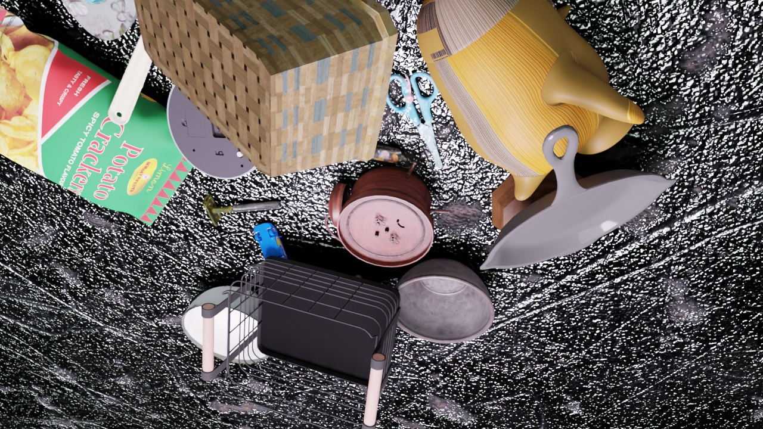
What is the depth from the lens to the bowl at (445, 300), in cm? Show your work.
Opposite edges: (400, 306), (494, 307)
Physical size across the line of sight ≈ 13.3 cm
Size in the image = √((494 - 400)² + (307 - 306)²) = 94 px
Focal length ≈ 550 px
Distance from the camera = focal length · physical size / size in the image = 550 · 13.3 / 94 = 77.8 cm
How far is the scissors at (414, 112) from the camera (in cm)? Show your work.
Opposite edges: (429, 75), (435, 166)
Physical size across the line of sight ≈ 10.4 cm
Size in the image = √((435 - 429)² + (166 - 75)²) = 91 px
Distance from the camera = focal length · physical size / size in the image = 550 · 10.4 / 91 = 62.9 cm
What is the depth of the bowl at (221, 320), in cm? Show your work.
Opposite edges: (181, 324), (257, 324)
Physical size across the line of sight ≈ 12.3 cm
Size in the image = 257 - 181 = 76 px
Distance from the camera = focal length · physical size / size in the image = 550 · 12.3 / 76 = 89.0 cm
